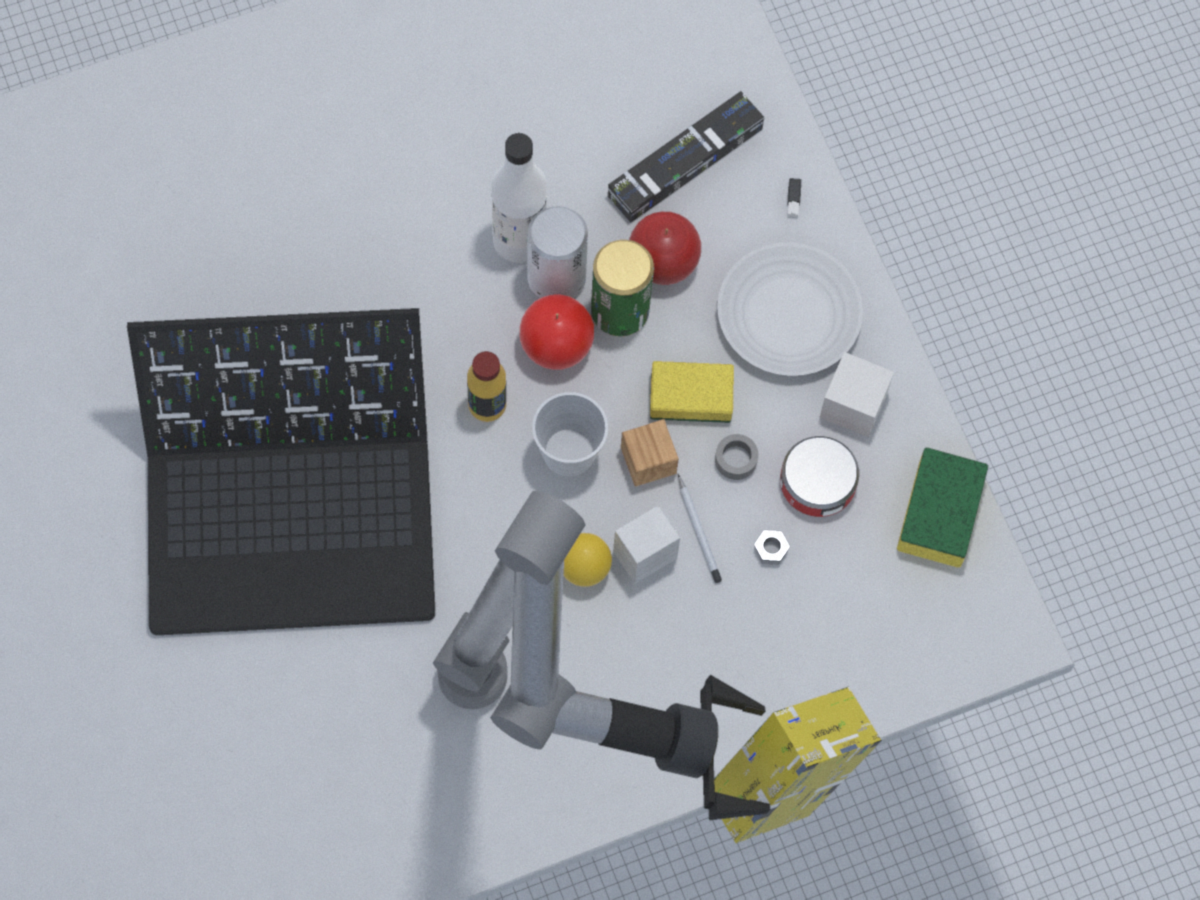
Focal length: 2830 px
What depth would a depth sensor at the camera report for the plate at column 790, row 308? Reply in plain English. 3.19 meters or so.
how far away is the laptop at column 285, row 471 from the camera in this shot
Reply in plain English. That's 3.10 meters.
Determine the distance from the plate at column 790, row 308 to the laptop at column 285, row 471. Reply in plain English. Approximately 0.59 meters.
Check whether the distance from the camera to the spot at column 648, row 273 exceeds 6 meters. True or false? False.
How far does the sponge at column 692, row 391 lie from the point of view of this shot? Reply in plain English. It's 3.12 meters away.
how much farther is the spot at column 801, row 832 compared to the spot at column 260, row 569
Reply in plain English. 0.67 meters more distance.
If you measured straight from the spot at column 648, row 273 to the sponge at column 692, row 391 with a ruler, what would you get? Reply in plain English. I get 0.15 meters.
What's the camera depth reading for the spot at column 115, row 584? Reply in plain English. I'd say 3.06 meters.
